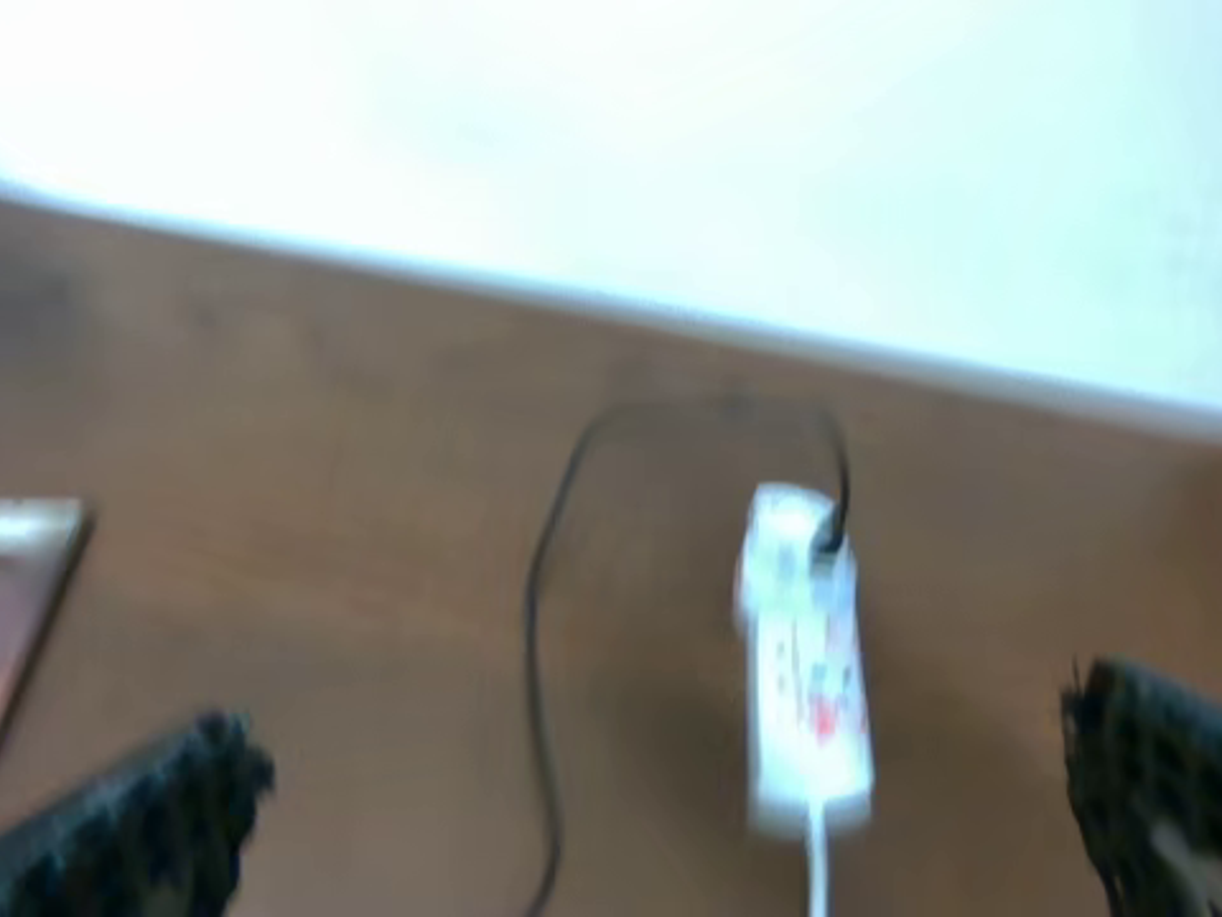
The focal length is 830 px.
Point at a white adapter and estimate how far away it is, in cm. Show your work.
Location: (798, 582)
Endpoints: (748, 702), (865, 693)
Size in the image = sqrt((865 - 748)^2 + (702 - 693)^2) = 117 px
Real size ≈ 7.1 cm
Depth = focal length * real size / size in the image = 830 * 7.1 / 117 = 50.4 cm
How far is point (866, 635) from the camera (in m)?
0.530
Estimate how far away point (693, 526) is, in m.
0.568
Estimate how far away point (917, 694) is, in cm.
50.8
